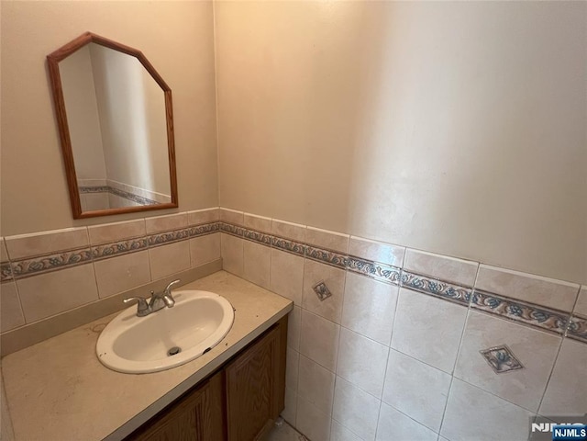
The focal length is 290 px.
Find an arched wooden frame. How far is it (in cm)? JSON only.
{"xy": [65, 128], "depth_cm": 84.3}
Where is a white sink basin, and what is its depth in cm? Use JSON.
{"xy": [166, 333], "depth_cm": 107.3}
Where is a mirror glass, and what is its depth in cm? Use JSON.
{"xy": [114, 130], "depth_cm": 97.5}
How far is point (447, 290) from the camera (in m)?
0.802
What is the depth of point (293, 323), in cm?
115.4
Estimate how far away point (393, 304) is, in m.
0.901
